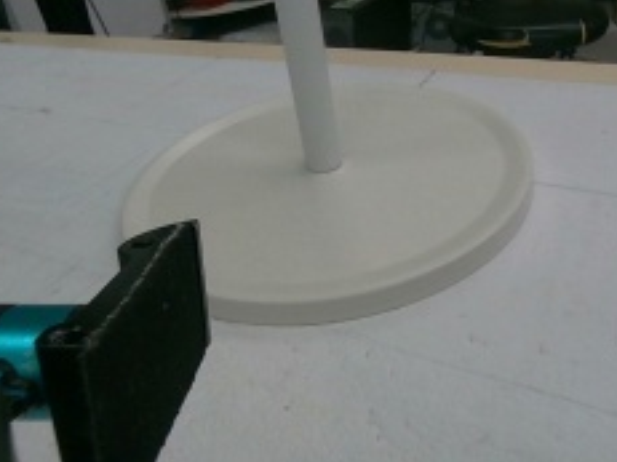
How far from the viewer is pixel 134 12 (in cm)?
264.6

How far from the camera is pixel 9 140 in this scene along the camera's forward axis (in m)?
0.429

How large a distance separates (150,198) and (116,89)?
0.737 ft

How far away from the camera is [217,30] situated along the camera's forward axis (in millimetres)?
2708

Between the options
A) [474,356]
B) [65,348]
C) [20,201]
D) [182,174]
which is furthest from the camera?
[20,201]

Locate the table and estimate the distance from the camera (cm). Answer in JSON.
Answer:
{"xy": [615, 140], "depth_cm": 29.4}

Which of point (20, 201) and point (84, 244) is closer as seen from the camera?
point (84, 244)

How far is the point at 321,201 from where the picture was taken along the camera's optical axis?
0.884ft

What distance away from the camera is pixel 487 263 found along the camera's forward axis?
0.763ft

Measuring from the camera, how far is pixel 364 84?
37.8cm

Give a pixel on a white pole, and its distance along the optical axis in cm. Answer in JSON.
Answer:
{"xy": [305, 33], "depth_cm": 25.2}

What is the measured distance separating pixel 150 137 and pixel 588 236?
0.279m

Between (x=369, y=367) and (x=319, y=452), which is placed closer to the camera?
(x=319, y=452)

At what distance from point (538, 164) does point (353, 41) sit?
131.7 cm

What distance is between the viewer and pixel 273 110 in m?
0.367

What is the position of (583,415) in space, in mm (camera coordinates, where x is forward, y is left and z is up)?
(169, -83, -56)

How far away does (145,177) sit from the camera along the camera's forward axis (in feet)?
1.044

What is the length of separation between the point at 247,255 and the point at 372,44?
1.457 metres

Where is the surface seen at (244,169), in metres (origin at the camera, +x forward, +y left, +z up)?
(0.309, 0.033, 0.032)
